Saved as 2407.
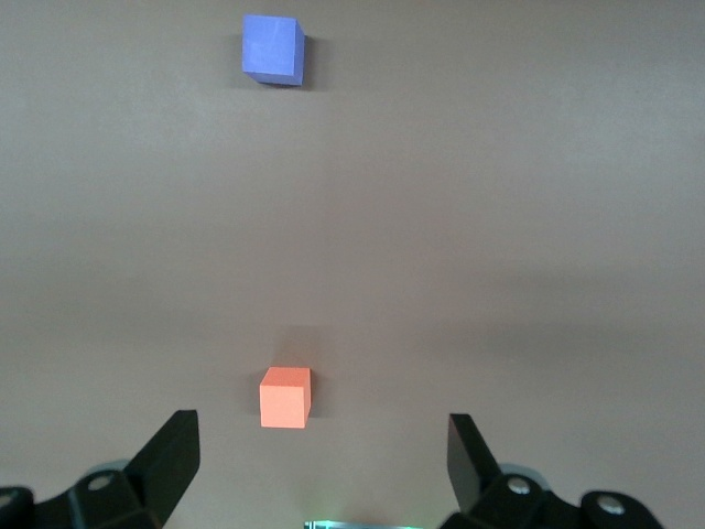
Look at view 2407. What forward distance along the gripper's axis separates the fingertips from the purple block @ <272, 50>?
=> 34.9cm or so.
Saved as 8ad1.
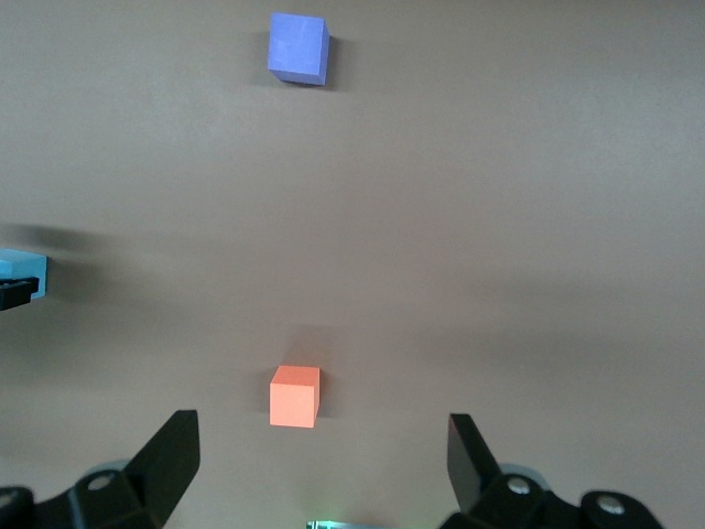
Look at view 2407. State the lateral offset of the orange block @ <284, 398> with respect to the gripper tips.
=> 8.1cm to the left, more or less.
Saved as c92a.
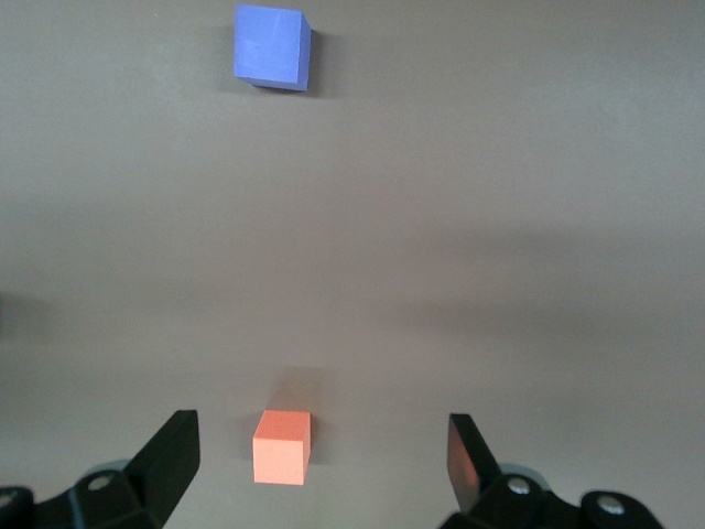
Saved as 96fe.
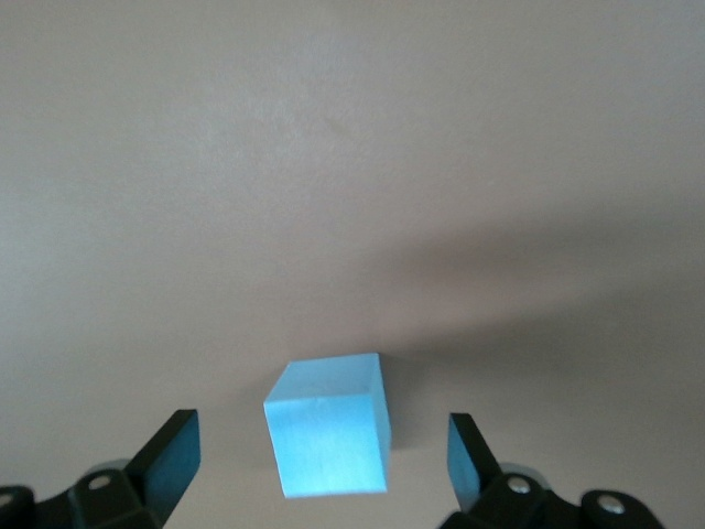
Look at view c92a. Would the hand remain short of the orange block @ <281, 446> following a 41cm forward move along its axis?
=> nope
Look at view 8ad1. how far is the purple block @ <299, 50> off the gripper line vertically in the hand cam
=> 26.6cm up relative to the gripper axis.
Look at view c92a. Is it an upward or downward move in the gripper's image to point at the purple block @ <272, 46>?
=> Go up to aim at the purple block @ <272, 46>.
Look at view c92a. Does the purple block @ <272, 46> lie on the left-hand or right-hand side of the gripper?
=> Easy: left.
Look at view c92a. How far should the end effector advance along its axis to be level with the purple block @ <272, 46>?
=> Looks like 24.7cm.
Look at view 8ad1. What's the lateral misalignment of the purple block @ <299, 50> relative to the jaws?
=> That's 5.0cm to the left.
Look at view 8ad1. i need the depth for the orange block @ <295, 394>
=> 57.7cm, roughly.
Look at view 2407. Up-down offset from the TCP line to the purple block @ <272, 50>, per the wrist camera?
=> A correction of 26.6cm up.
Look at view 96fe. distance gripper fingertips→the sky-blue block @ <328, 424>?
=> Roughly 5.8cm.
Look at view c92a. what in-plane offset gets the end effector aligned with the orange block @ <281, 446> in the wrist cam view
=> Move the gripper 7.4cm to the left and 19.2cm down.
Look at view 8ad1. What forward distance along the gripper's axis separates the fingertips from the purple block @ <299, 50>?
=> The purple block @ <299, 50>: 35.0cm.
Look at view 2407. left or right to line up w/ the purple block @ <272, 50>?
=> Left.
